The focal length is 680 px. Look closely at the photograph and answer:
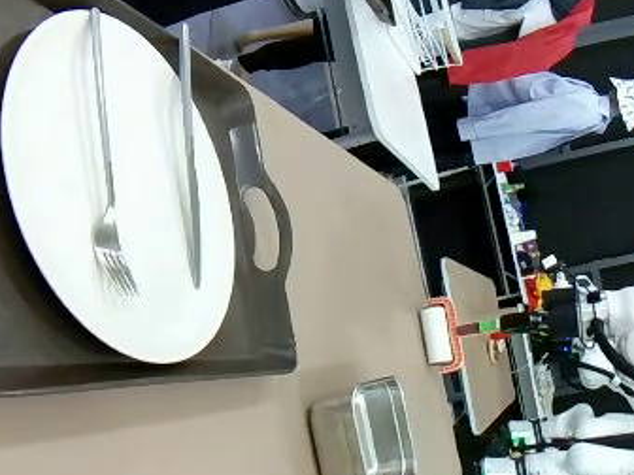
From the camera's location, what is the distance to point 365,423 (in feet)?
2.32

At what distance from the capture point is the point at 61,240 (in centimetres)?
38.9

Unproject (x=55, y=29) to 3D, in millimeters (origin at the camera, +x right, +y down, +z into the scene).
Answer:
(-173, -140, 419)

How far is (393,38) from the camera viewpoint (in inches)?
68.69

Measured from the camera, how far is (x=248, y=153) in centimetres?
66.5

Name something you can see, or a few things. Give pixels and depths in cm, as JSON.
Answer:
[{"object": "plate", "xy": [99, 183], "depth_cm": 44.3}]

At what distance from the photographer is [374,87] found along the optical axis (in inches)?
57.65

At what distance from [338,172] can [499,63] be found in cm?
184.1

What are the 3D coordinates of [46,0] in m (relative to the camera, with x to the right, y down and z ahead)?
(-0.190, -0.169, 0.438)

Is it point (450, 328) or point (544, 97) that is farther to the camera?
point (544, 97)

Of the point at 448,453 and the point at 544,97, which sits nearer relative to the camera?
the point at 448,453

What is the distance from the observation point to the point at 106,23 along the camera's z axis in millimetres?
476

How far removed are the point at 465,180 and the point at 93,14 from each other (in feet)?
16.19

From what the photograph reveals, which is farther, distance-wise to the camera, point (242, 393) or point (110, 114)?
point (242, 393)

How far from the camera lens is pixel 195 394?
506 mm

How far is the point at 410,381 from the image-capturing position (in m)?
1.06

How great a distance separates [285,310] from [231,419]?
13.2cm

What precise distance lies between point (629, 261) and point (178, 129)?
4.55 metres
